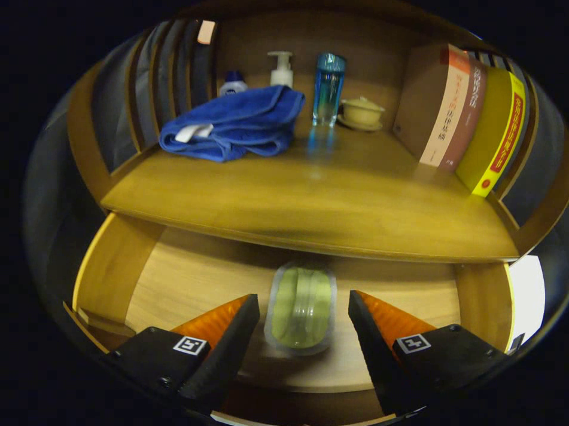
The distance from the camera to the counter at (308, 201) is 18 cm.
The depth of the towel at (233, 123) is 22 cm.
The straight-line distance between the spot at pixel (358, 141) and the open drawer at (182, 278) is 39 cm.
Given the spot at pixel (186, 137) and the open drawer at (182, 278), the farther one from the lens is the open drawer at (182, 278).
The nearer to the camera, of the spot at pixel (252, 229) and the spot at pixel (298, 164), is the spot at pixel (252, 229).
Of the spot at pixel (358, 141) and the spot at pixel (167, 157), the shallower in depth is the spot at pixel (167, 157).
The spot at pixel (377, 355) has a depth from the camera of 6 cm.
